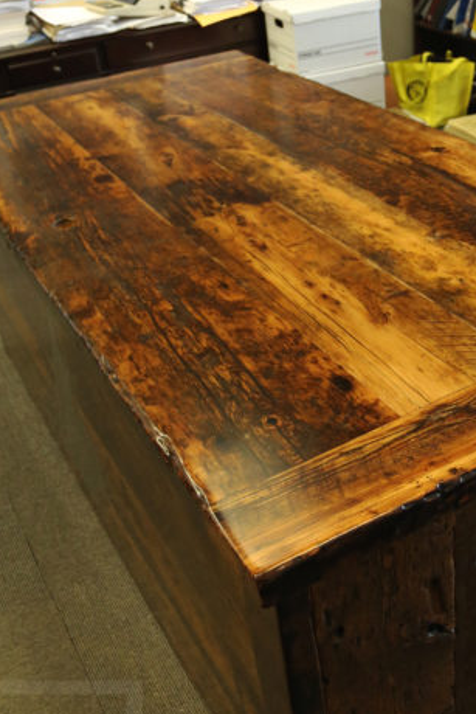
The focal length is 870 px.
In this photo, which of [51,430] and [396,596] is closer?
[396,596]

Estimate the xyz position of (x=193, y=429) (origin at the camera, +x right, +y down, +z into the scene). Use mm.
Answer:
(-54, 90, 1133)

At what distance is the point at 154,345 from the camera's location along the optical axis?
1.31 meters

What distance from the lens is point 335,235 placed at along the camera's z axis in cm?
154

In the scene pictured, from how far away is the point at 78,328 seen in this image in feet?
4.55

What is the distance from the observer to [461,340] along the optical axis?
1201 millimetres

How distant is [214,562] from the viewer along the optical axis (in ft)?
4.09

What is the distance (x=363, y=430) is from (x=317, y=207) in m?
0.70

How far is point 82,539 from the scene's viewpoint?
212 centimetres

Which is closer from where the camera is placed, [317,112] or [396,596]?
[396,596]

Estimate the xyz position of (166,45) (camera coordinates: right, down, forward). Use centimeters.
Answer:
(-29, -130, 360)

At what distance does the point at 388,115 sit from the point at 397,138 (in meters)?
0.17

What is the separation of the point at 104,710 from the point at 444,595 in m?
0.84

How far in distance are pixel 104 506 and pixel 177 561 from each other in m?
0.56

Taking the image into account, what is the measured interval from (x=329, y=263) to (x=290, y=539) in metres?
0.63

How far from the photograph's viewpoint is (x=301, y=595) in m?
1.04

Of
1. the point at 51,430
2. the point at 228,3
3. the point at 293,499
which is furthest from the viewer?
the point at 228,3

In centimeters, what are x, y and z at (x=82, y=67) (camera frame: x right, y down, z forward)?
(-62, -117, 352)

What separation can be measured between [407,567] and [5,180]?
1.30 meters

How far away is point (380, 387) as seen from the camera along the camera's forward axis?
114 centimetres

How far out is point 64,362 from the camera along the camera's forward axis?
186cm

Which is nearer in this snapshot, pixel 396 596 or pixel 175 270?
pixel 396 596

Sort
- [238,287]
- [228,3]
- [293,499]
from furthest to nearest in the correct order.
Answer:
[228,3] > [238,287] > [293,499]
